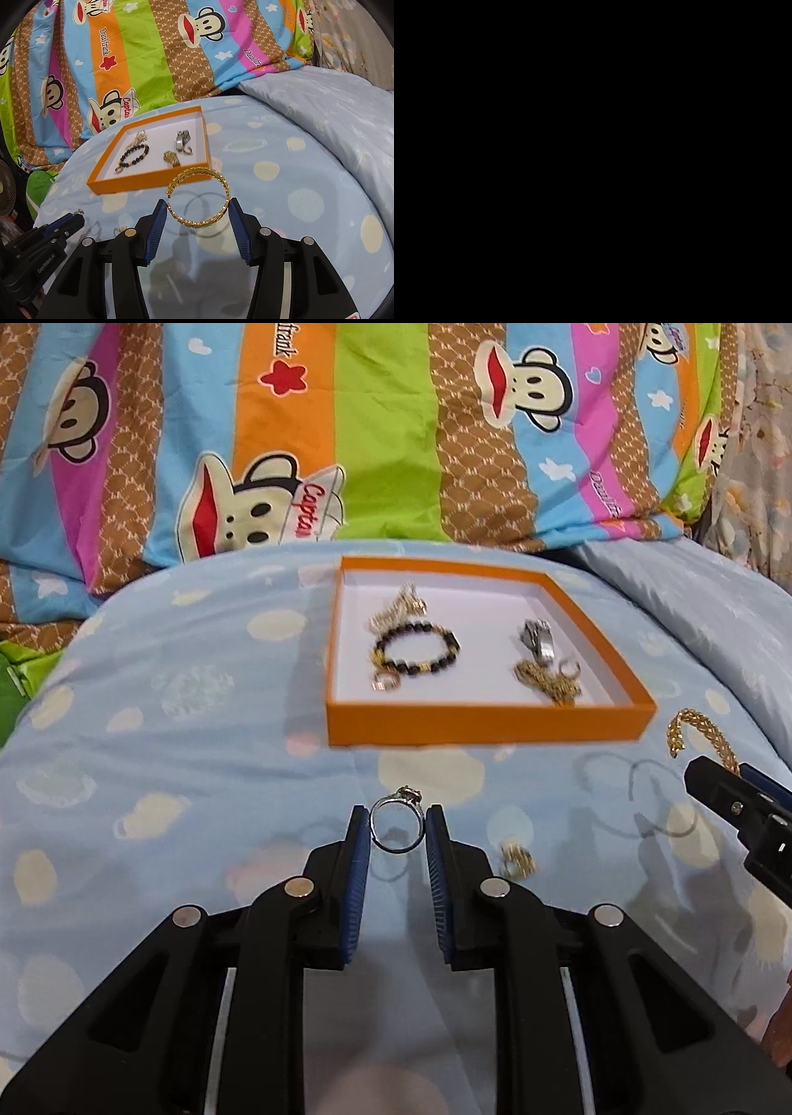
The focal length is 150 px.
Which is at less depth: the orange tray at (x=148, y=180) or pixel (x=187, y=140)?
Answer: the orange tray at (x=148, y=180)
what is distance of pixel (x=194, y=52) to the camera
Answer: around 47 cm
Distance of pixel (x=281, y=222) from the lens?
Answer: around 13 cm
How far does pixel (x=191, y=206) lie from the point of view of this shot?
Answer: around 18 cm
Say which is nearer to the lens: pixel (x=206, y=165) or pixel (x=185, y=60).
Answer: pixel (x=206, y=165)
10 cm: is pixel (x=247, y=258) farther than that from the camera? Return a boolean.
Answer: false
